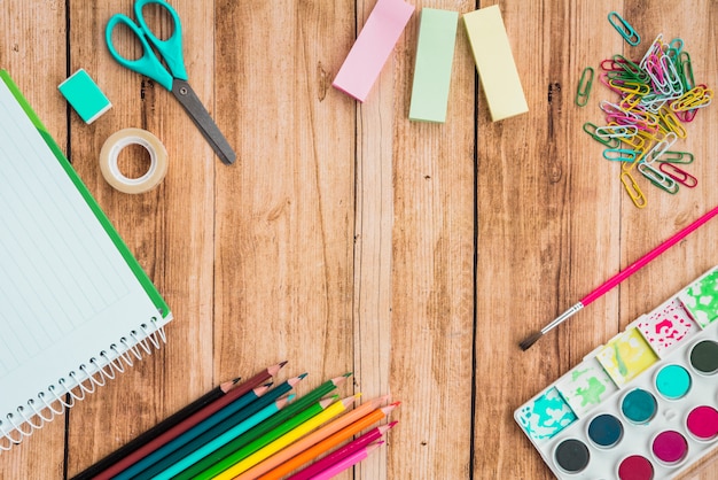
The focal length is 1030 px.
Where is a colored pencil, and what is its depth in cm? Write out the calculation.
Position in the image: (288, 438)
Opposite edges: (219, 478), (356, 397)
Size in pixels = √((356 - 219)² + (478 - 397)²) = 159 px
Actual size ≈ 10.9 cm
Depth = focal length × actual size / size in pixels = 1030 × 10.9 / 159 = 70.6 cm
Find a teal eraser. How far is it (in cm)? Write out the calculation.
Position in the image: (85, 95)
Opposite edges: (69, 78), (100, 115)
Size in pixels = √((100 - 69)² + (115 - 78)²) = 48 px
Actual size ≈ 3.3 cm
Depth = focal length × actual size / size in pixels = 1030 × 3.3 / 48 = 70.8 cm
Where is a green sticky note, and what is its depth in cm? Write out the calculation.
Position in the image: (432, 64)
Opposite edges: (426, 121), (439, 10)
Size in pixels = √((439 - 426)² + (121 - 10)²) = 112 px
Actual size ≈ 7.7 cm
Depth = focal length × actual size / size in pixels = 1030 × 7.7 / 112 = 70.8 cm
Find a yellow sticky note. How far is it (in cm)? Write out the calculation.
Position in the image: (494, 62)
Opposite edges: (480, 9), (510, 116)
Size in pixels = √((510 - 480)² + (116 - 9)²) = 111 px
Actual size ≈ 7.7 cm
Depth = focal length × actual size / size in pixels = 1030 × 7.7 / 111 = 71.5 cm
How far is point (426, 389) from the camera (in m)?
0.73
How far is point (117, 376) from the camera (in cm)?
71.6
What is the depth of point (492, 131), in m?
0.73
